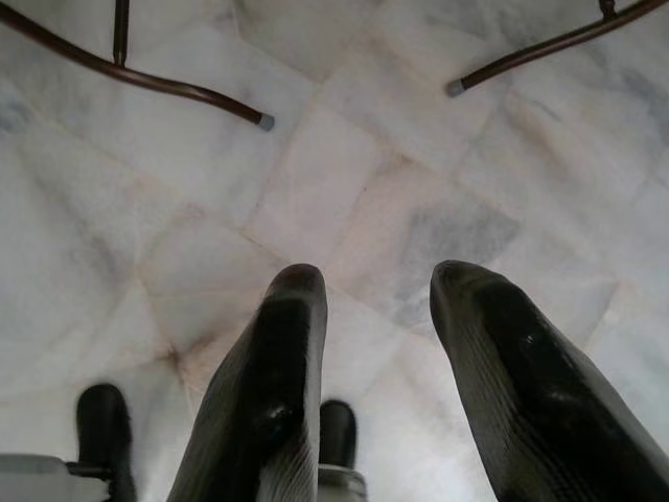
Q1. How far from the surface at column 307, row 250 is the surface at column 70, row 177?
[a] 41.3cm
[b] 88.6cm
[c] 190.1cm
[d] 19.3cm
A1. a

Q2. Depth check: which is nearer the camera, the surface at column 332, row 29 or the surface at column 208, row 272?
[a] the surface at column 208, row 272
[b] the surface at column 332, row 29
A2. a

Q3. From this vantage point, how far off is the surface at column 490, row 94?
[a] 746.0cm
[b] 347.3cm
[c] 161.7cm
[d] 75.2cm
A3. d

